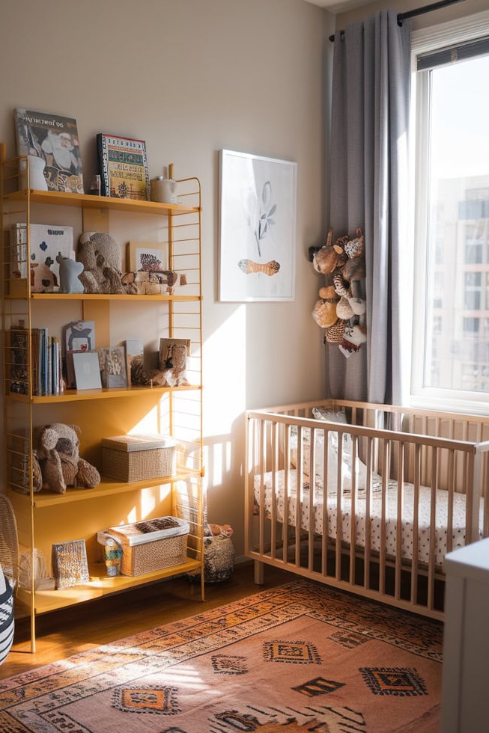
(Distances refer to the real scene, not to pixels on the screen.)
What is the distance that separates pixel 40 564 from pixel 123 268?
46.8 inches

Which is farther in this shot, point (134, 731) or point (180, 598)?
point (180, 598)

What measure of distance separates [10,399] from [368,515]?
1400 mm

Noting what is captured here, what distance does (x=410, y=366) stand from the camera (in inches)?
146

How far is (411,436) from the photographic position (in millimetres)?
2805

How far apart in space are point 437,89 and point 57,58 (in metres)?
1.78

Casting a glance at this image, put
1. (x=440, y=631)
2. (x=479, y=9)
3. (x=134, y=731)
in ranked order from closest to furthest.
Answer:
(x=134, y=731)
(x=440, y=631)
(x=479, y=9)

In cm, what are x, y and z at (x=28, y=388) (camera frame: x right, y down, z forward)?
(-73, 7, 259)

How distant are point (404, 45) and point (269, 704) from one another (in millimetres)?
2869

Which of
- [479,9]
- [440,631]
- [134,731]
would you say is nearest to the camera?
[134,731]

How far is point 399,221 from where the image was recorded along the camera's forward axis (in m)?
3.58

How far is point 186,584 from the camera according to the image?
131 inches

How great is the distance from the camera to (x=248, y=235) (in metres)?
3.56

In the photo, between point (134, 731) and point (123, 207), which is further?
point (123, 207)

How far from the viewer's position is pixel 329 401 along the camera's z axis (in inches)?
153

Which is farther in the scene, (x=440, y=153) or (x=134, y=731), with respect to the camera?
(x=440, y=153)

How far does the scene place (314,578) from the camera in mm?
3146

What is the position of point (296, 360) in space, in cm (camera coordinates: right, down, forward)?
(26, -3, 389)

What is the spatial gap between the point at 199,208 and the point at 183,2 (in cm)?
92

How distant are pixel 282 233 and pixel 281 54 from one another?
2.78 feet

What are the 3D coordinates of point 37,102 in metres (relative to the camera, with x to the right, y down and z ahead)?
(-0.75, -0.96, 2.79)

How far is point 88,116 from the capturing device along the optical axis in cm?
294

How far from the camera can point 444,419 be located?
3472 millimetres
